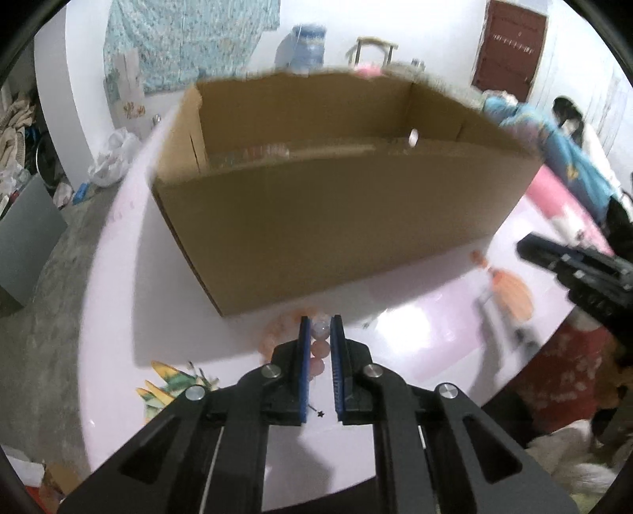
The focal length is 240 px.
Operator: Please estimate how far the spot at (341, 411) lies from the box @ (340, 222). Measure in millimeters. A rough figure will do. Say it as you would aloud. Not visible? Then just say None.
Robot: eighty-two millimetres
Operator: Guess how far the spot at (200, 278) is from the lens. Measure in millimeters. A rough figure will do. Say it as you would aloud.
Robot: one hundred thirteen millimetres
